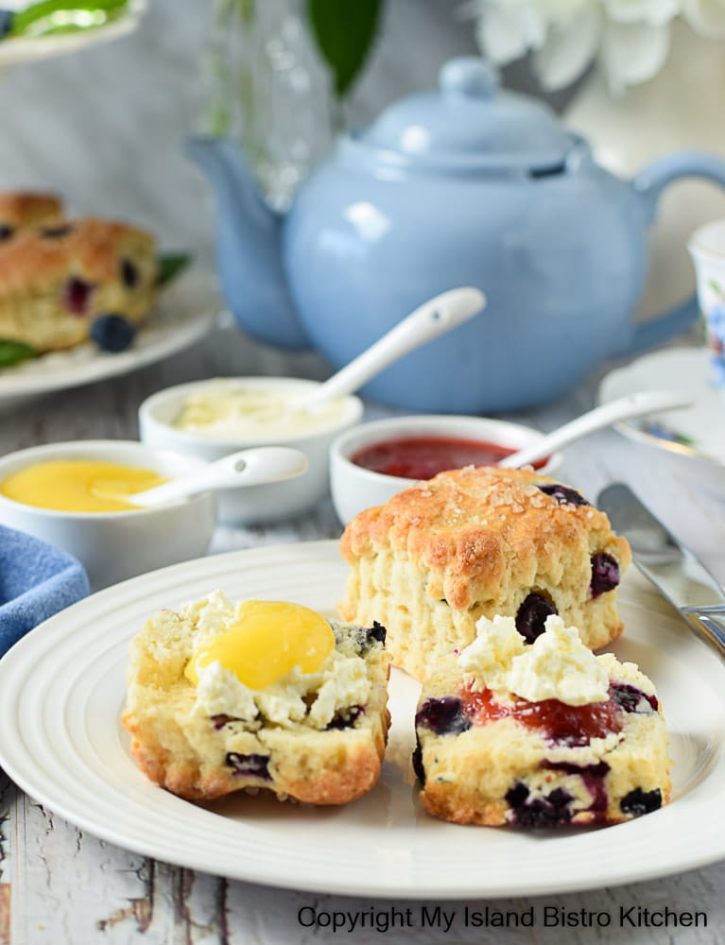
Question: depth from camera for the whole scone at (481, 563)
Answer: 0.483 m

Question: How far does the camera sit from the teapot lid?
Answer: 0.669 m

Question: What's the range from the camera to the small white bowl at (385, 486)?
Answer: 0.557 m

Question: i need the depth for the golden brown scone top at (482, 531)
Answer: 0.490 m

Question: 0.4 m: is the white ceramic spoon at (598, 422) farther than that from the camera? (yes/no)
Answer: yes

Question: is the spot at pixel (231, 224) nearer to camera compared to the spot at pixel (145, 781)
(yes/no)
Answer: no

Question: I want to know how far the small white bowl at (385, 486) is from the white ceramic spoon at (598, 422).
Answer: 0.065 m

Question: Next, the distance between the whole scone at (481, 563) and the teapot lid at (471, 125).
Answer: 0.232 m

